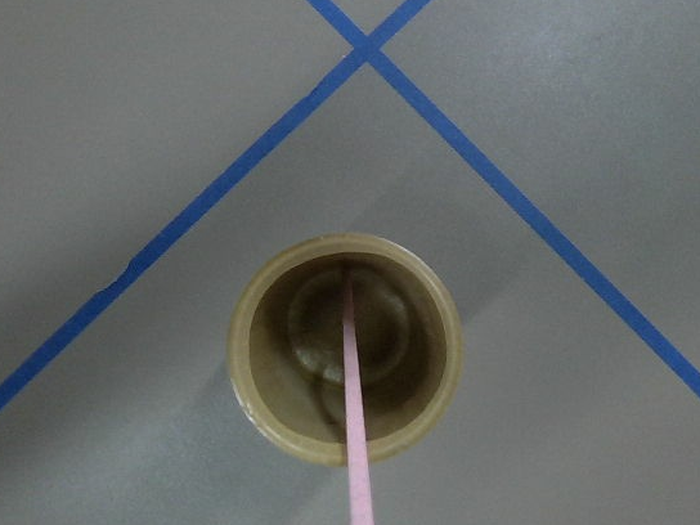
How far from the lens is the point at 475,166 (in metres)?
0.339

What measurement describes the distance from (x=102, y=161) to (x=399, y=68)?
17.7cm

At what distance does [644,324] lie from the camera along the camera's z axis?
0.334 meters

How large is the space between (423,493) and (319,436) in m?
0.144

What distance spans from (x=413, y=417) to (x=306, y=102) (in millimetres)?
201

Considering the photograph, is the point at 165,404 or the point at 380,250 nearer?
the point at 380,250

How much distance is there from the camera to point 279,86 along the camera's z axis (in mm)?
342

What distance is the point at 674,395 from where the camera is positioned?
332 millimetres

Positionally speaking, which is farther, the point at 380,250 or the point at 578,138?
the point at 578,138

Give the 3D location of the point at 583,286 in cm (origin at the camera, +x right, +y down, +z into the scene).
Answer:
(13.4, 1.4, 33.5)

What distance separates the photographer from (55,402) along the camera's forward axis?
0.338m

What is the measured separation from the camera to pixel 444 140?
0.340m

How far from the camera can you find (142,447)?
336 mm

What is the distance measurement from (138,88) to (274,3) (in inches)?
3.62

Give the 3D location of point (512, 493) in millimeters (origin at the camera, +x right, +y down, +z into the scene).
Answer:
(92, 130, 332)

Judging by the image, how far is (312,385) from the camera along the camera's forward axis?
1.016ft

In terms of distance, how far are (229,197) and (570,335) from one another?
209 mm

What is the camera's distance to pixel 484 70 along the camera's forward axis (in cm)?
34.1

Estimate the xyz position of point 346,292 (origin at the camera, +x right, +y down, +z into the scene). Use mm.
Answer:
(-2, 16, 315)

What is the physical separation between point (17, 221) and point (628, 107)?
1.163ft
